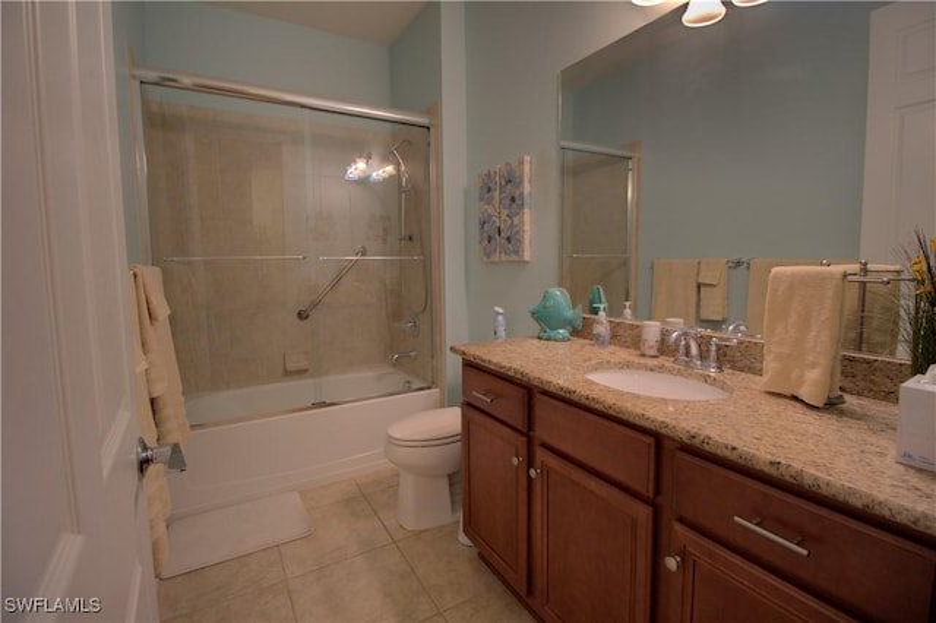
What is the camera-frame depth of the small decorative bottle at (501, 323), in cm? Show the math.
Edge pixels: (499, 306), (500, 339)
Physical span across the line of sight ≈ 16.3 cm
Span in pixels = √((500 - 499)² + (339 - 306)²) = 33 px
Focal length ≈ 410 px
Distance = focal length × physical span / span in pixels = 410 × 16.3 / 33 = 202.5 cm
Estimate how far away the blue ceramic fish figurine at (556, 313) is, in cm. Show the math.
Edge pixels: (556, 286), (557, 341)
Physical span across the line of sight ≈ 23.7 cm
Span in pixels = √((557 - 556)² + (341 - 286)²) = 55 px
Distance = focal length × physical span / span in pixels = 410 × 23.7 / 55 = 176.7 cm
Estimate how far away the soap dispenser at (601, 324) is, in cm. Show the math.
Edge pixels: (602, 303), (602, 346)
Physical span across the line of sight ≈ 17.1 cm
Span in pixels = 346 - 303 = 43 px
Distance = focal length × physical span / span in pixels = 410 × 17.1 / 43 = 163.0 cm
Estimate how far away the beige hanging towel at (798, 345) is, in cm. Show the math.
Edge pixels: (818, 266), (811, 406)
Physical span across the line of sight ≈ 32.8 cm
Span in pixels = √((818 - 811)² + (406 - 266)²) = 140 px
Distance = focal length × physical span / span in pixels = 410 × 32.8 / 140 = 96.1 cm
